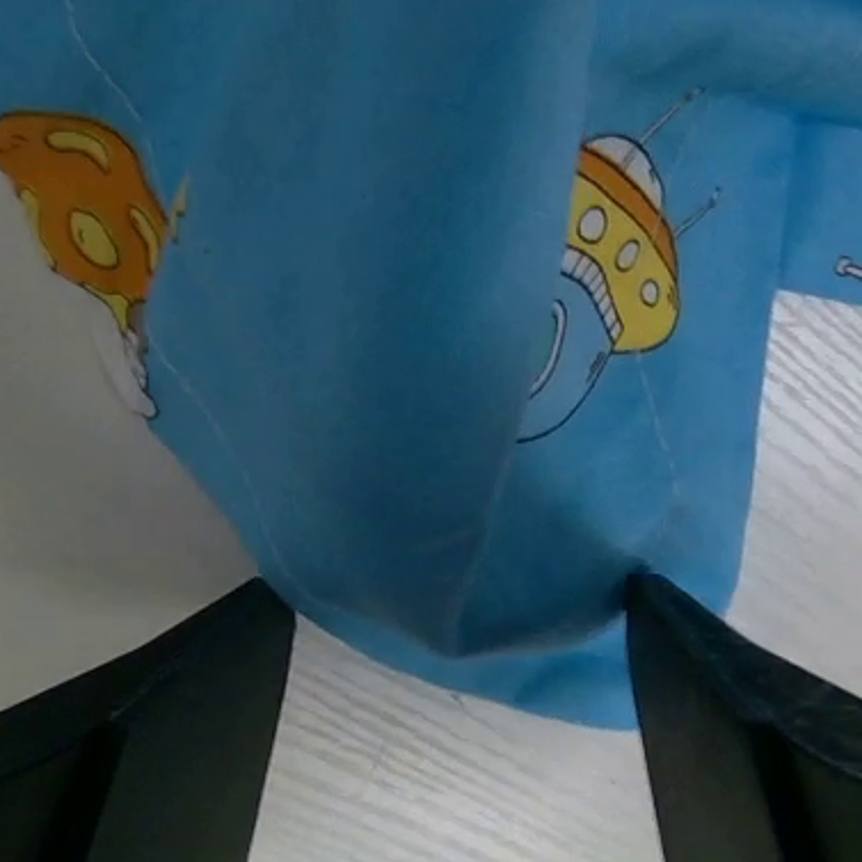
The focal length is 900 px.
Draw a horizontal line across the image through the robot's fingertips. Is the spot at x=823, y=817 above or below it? below
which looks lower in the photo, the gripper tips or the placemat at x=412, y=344 the gripper tips
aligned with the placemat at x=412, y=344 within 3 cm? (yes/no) no
